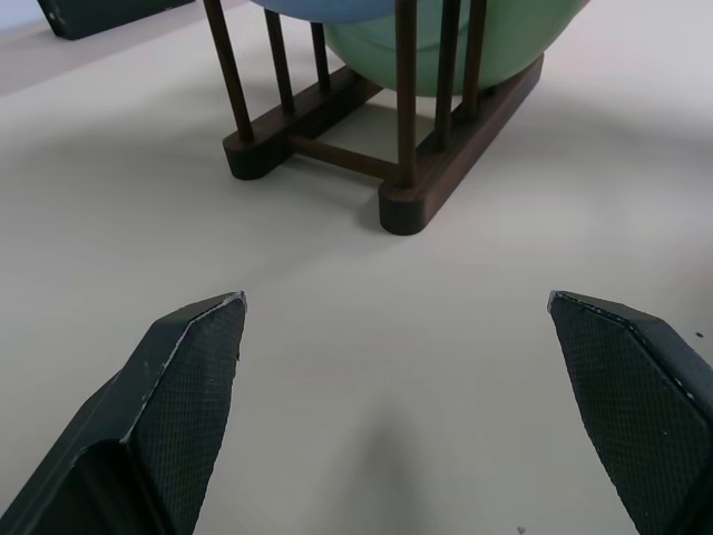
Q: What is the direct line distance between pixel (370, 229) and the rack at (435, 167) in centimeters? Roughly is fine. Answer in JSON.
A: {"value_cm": 4}
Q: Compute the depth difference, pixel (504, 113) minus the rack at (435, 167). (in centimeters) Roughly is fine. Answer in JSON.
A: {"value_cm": 5}
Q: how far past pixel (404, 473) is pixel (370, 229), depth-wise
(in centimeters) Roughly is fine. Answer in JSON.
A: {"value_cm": 8}
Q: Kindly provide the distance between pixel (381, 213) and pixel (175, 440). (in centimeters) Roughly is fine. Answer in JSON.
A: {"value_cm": 15}
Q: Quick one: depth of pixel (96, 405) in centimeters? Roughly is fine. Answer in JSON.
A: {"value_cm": 6}
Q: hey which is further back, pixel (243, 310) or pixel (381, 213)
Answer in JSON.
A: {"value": "pixel (381, 213)"}
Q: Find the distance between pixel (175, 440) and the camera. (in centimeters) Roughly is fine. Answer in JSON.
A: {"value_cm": 7}
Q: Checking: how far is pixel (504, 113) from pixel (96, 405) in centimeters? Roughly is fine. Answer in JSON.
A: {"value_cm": 26}
